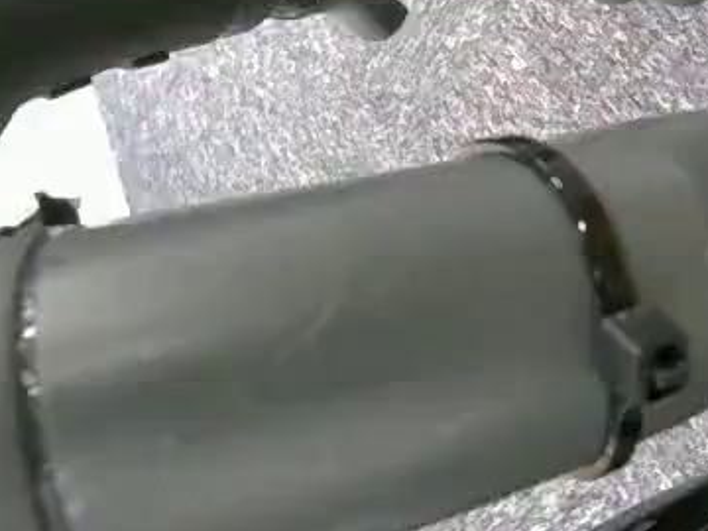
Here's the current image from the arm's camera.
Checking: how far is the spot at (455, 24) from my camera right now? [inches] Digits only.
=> 33.1
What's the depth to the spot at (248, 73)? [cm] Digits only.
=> 115.6
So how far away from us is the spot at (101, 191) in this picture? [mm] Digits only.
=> 1493
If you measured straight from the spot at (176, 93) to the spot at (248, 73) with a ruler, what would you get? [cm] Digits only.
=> 20.1
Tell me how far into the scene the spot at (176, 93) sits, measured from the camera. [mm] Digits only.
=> 1315
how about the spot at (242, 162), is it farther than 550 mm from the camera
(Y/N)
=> Y.
